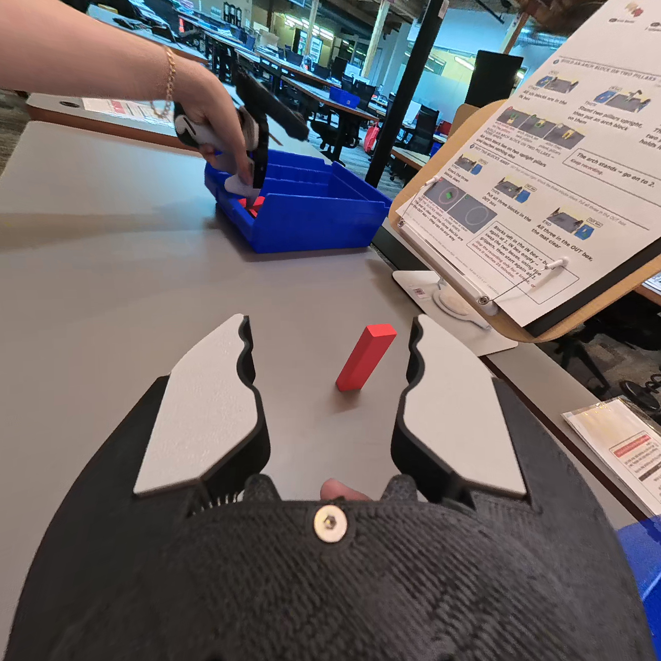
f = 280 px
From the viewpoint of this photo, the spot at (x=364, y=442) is 0.27 m away.
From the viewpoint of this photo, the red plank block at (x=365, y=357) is 0.27 m away.
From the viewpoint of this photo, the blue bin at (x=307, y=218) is 0.45 m away.
